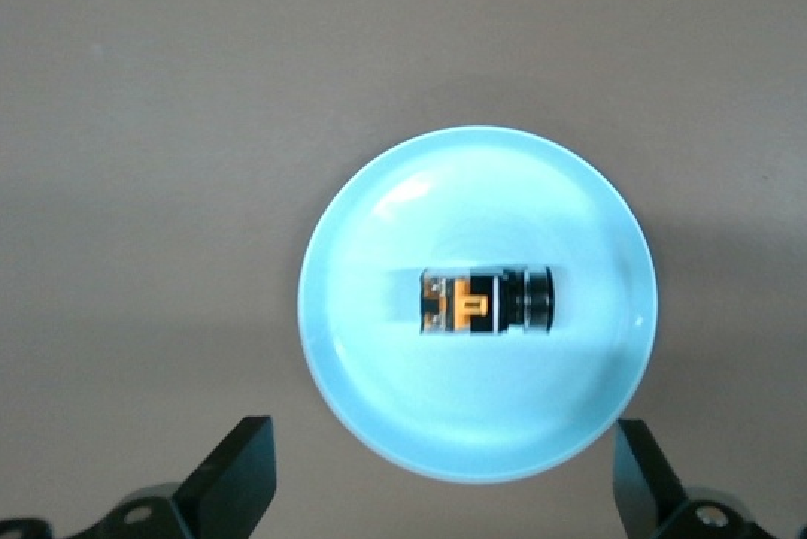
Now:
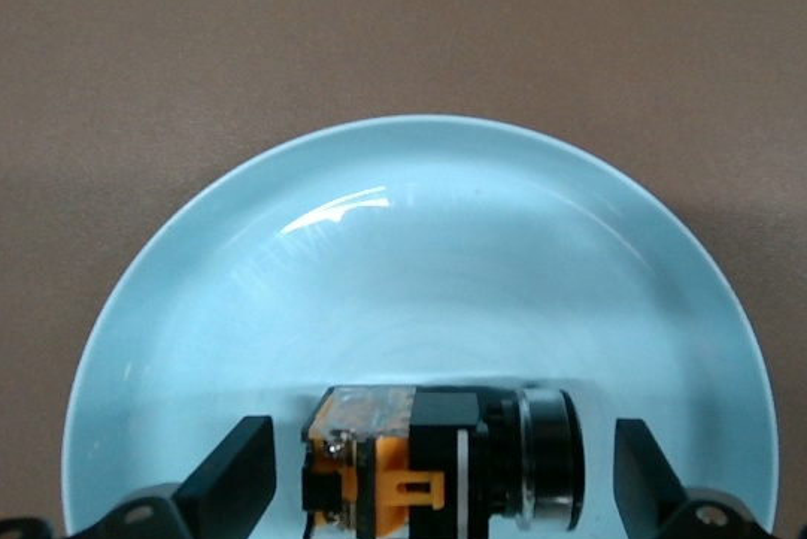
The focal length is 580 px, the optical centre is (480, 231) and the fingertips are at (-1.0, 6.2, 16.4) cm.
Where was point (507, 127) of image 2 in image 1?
[520, 133]
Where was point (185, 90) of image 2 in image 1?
[348, 112]
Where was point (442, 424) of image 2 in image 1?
[486, 274]
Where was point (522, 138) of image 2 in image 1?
[528, 138]
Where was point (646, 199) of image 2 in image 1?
[593, 172]
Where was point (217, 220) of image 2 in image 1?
[367, 184]
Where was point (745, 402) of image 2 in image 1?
[642, 278]
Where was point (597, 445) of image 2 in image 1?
[563, 296]
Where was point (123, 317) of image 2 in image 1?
[324, 231]
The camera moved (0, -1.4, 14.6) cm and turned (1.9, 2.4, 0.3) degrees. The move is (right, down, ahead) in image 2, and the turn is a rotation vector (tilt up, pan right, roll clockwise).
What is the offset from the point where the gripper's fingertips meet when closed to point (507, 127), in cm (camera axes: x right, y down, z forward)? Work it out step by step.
In image 1: (520, 133)
Lens distortion: small, but the shift is too small to rely on once the turn is undone
Depth by eye ≈ 15.1 cm
Right of the camera = (x - centre x) · depth / focal length = (507 - 480) · 15.1 / 580 = 0.7 cm
Down from the camera = (y - centre y) · depth / focal length = (127 - 231) · 15.1 / 580 = -2.7 cm
Offset = (right, down, depth) - fingertips = (0.7, -2.7, 15.1) - (-1.0, 6.2, 16.4) = (1.7, -8.9, -1.3) cm
Is that point where the fingertips would close? no
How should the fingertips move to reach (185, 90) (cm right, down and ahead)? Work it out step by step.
In image 1: (348, 112)
Lens distortion: small
Corrected for the turn = (348, 112) rotated by (-1.9, -2.4, -0.3) degrees = (323, 132)
Disparity in x = 323 - 185 = 138 px
Pixels from centre = 323 - 480 = -157 px
Depth = (focal length · move right - pixels from centre · move ahead) / disparity = (580 · 0 - (-157) · 14.6) / 138 = (0 - (-2292.2)) / 138 = 2292.2 / 138 = 16.6 cm
Right of the camera = (x - centre x) · depth / focal length = (185 - 480) · 16.6 / 580 = -8.4 cm
Down from the camera = (y - centre y) · depth / focal length = (90 - 231) · 16.6 / 580 = -4.0 cm
Offset = (right, down, depth) - fingertips = (-8.4, -4.0, 16.6) - (-1.0, 6.2, 16.4) = (-7.4, -10.2, 0.2) cm
Is that point where the fingertips would close? no
